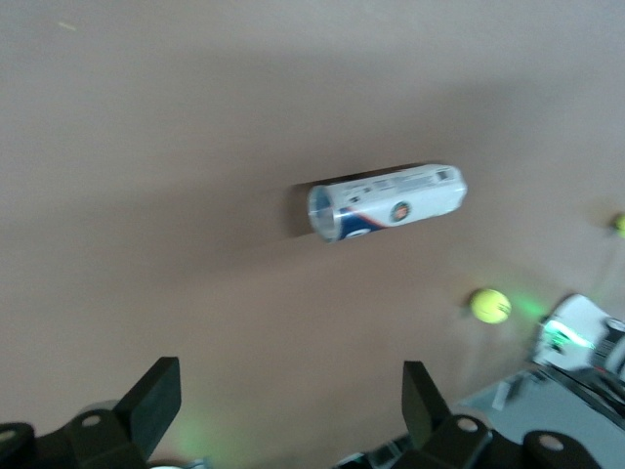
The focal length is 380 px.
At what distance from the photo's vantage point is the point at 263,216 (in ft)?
1.600

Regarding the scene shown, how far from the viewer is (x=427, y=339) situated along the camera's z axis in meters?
0.776

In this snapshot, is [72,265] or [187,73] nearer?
[187,73]

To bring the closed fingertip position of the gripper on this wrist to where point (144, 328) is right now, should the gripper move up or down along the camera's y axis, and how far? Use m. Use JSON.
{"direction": "down", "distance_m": 0.053}

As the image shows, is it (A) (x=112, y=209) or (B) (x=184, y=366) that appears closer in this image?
(A) (x=112, y=209)

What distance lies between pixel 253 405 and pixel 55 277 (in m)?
0.373

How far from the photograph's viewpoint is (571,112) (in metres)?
0.670

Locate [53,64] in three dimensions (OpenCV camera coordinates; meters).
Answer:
(-0.231, -0.153, 0.331)

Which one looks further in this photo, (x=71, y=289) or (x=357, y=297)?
(x=357, y=297)

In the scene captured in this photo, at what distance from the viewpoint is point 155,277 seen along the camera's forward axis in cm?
45.9

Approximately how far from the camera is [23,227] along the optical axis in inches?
14.73

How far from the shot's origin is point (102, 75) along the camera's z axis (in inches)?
13.76

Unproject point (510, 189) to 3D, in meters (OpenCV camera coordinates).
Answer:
(0.355, -0.090, 0.686)

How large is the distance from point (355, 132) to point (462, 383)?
0.730 m

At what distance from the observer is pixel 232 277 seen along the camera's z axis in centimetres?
50.7

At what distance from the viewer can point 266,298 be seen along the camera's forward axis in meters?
0.547

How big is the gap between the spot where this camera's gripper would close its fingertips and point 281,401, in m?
0.545

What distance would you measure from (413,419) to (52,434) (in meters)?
0.113

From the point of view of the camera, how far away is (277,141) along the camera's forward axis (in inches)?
17.82

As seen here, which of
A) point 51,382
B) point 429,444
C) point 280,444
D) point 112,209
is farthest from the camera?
point 280,444

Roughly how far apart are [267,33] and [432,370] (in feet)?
2.436

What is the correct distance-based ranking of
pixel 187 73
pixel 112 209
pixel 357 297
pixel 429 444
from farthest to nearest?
pixel 357 297
pixel 112 209
pixel 187 73
pixel 429 444

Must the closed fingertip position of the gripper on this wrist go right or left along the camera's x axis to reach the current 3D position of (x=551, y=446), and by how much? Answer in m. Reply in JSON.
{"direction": "right", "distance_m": 0.069}

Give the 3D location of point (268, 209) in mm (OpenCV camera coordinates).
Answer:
(-61, -37, 487)

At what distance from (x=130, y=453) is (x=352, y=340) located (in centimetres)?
61.2

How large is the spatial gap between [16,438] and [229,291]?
42.1cm

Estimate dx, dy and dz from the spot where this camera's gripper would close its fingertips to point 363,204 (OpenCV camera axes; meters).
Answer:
(0.069, -0.104, 0.298)
